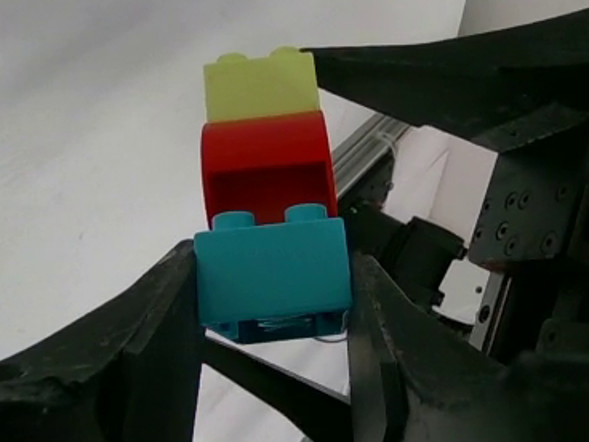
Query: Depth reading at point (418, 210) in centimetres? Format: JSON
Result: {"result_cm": 92}
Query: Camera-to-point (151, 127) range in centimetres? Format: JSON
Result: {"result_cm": 36}
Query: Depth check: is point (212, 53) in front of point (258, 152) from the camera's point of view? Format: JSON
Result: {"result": false}
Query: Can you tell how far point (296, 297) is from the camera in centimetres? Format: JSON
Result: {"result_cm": 13}
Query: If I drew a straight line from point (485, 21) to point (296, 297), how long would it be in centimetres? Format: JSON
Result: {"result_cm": 72}
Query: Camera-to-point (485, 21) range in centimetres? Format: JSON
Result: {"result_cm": 75}
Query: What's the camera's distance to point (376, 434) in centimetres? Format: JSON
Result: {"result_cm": 9}
